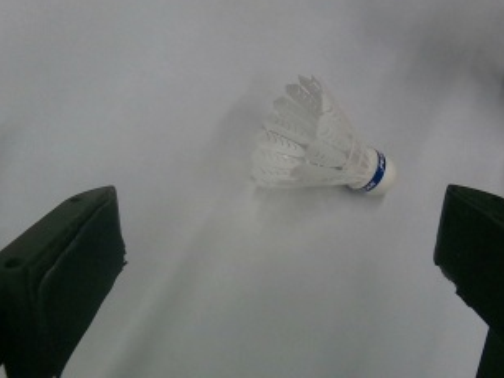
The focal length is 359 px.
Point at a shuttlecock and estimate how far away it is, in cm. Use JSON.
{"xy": [322, 144], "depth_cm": 16.7}
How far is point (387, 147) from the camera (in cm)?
23.9
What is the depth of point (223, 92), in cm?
22.6
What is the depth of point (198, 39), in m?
0.24
